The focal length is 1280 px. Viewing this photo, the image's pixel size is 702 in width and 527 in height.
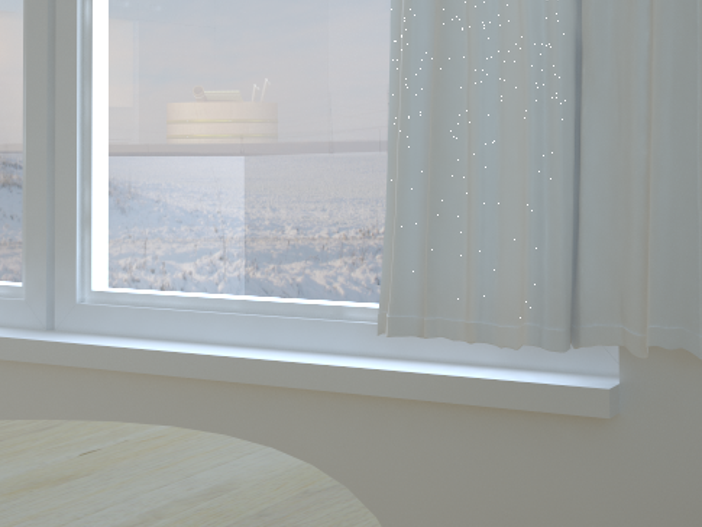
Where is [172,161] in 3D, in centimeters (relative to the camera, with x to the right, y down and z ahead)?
(-38, -22, 280)

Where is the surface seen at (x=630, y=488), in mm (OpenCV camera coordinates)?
(475, 380, 2221)

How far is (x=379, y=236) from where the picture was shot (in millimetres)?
2546

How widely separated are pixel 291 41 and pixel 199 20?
0.24 meters

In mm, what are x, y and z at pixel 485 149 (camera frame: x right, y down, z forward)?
(229, -192, 2177)

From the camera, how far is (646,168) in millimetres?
2054

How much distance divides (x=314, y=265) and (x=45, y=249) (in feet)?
2.29

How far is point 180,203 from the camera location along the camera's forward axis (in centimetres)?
280

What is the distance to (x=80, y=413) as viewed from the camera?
2.87 m

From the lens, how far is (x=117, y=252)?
2.90 meters

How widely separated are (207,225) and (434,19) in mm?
755

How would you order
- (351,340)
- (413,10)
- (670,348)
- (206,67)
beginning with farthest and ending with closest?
(206,67)
(351,340)
(413,10)
(670,348)

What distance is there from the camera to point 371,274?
101 inches

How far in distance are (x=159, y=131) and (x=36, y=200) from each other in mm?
363

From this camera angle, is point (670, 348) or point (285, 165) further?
point (285, 165)

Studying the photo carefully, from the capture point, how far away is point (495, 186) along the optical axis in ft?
7.16

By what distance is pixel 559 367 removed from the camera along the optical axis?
7.66ft

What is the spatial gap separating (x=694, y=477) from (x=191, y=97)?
130 centimetres

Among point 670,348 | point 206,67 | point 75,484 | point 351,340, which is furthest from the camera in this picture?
point 206,67

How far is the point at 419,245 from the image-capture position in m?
2.30

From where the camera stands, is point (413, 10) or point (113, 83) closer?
point (413, 10)

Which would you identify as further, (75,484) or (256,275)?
(256,275)

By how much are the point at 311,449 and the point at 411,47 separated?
81 centimetres
